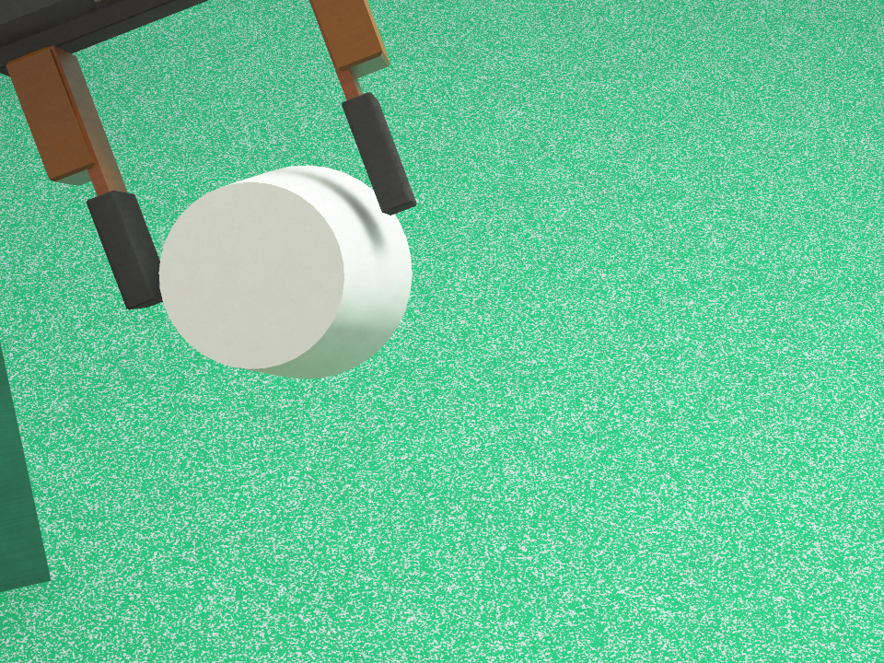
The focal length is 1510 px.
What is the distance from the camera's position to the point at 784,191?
2439 millimetres

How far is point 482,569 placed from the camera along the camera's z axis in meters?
1.770

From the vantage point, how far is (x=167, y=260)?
40.2 centimetres

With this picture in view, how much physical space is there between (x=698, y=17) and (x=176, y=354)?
137.8cm

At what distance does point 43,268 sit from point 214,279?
192.4 cm

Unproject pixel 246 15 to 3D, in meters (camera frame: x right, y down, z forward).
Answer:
(-0.381, -0.615, 2.933)

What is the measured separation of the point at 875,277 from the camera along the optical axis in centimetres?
225.0

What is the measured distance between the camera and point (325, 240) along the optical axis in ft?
1.311

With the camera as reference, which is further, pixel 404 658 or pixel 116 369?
pixel 116 369

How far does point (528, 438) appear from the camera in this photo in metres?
1.955

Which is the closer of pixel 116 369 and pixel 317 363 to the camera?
pixel 317 363

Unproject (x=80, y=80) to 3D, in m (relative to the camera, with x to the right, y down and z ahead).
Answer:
(-0.109, -0.076, 0.456)

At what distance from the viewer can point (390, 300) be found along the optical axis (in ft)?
1.541

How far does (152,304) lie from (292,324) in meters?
0.075

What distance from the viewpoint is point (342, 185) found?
18.25 inches

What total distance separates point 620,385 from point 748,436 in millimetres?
187
